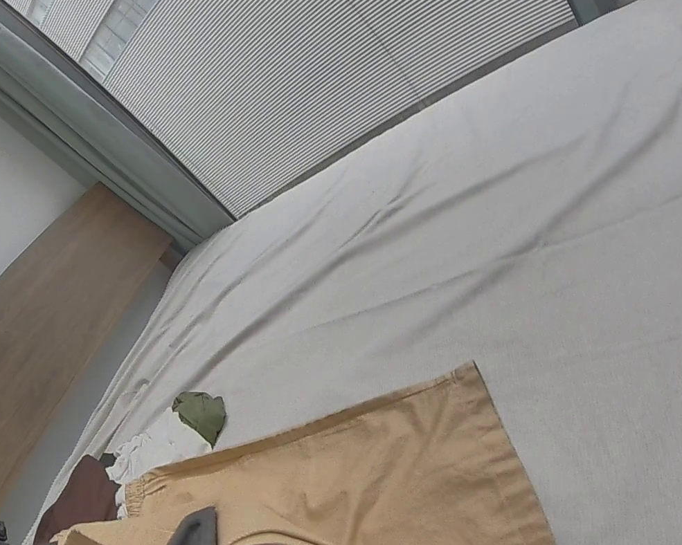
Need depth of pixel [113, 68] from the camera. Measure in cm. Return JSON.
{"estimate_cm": 103.3}

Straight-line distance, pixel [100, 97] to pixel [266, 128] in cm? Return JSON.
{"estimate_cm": 61.7}

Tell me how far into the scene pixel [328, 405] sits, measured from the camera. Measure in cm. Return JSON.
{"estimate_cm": 41.7}

